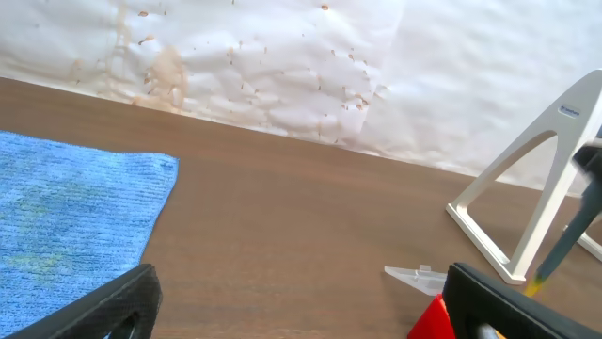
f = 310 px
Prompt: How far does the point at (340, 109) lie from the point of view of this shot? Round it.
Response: 25 in.

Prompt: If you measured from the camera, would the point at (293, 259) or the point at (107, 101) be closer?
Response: The point at (293, 259).

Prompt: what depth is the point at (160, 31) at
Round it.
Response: 20 in.

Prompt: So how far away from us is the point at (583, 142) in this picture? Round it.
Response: 14 in.

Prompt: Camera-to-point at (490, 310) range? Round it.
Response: 3 in.

